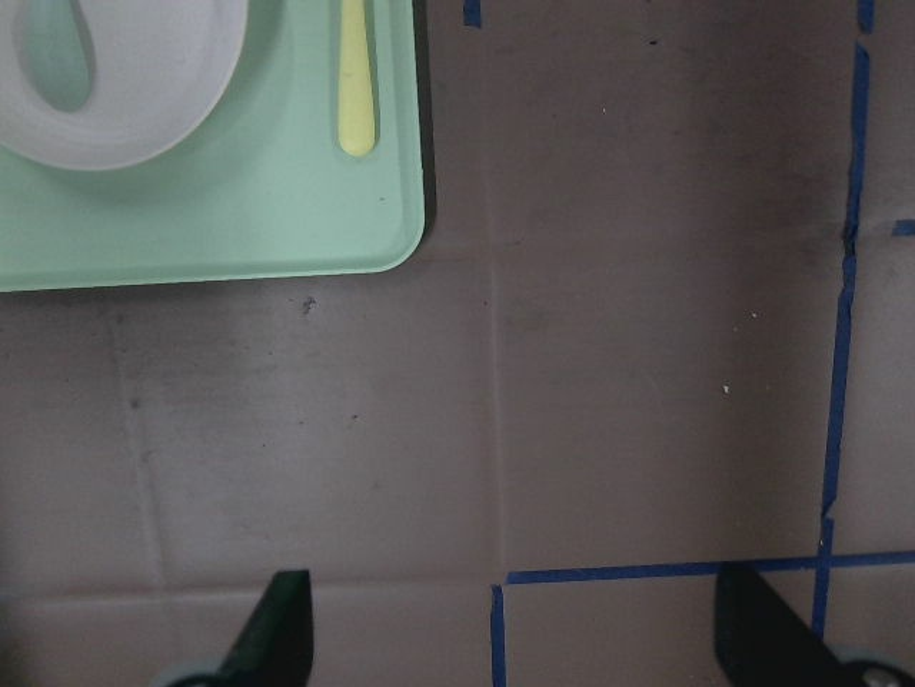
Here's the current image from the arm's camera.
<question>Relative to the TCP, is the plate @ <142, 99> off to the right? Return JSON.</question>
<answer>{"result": false}</answer>
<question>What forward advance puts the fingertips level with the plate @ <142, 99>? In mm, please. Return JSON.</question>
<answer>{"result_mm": 258}</answer>
